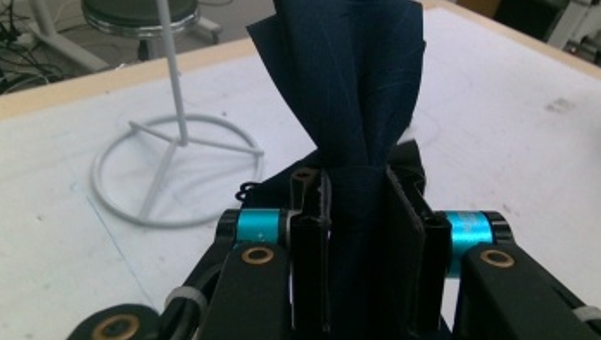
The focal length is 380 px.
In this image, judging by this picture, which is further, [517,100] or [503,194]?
[517,100]

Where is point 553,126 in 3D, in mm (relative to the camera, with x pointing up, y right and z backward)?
(52, 304, -434)

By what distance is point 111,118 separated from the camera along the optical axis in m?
0.363

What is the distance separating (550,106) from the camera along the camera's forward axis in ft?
1.541

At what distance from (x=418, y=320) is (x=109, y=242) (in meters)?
0.245

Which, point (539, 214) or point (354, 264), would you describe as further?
point (539, 214)

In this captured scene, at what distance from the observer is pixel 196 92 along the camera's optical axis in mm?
409

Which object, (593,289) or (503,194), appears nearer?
(593,289)

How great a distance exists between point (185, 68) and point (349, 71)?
40.9 cm

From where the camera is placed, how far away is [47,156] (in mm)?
319

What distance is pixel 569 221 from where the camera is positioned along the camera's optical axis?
322mm

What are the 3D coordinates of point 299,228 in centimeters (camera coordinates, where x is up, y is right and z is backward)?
(-1.2, 0.0, -7.8)

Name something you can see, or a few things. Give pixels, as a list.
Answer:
- navy bow tie (358, 85)

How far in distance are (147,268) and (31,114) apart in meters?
0.214

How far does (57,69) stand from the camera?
60.37 inches

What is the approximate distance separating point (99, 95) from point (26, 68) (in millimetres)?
1442

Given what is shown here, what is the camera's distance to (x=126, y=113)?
371 mm

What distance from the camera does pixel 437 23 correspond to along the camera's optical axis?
63.2 cm
